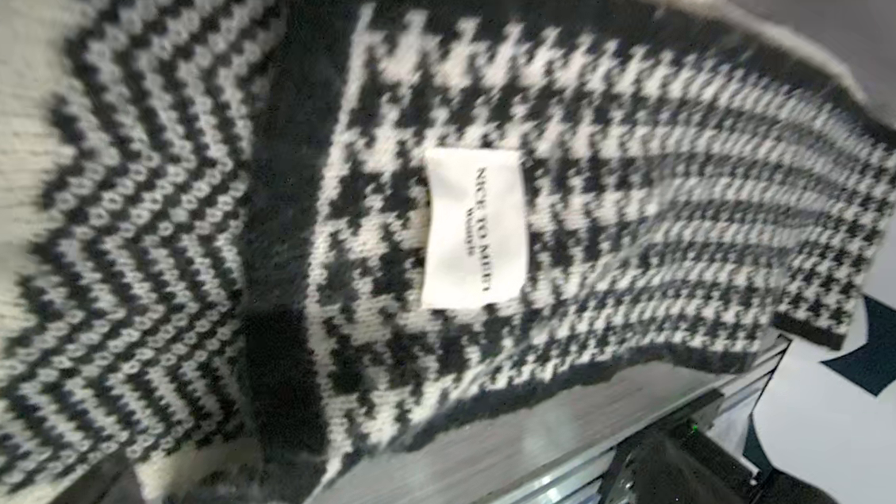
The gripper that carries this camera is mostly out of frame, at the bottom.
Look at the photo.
Taken left-right from the claw, the white label is located 3.3 cm right.
Moving straight along its axis, the tool tip reaches the level of the white label after 8.7 cm.
